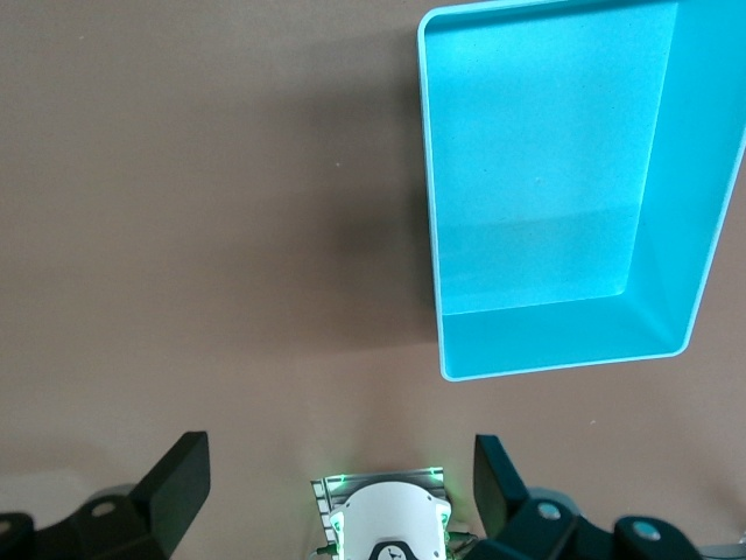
[INFO] the turquoise bin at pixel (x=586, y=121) left-right relation to gripper: right
[INFO] the turquoise bin along-axis offset from the jaw tips: 0.277 m
[INFO] wrist-cam vertical offset from the gripper's centerline to the turquoise bin: up by 0.179 m
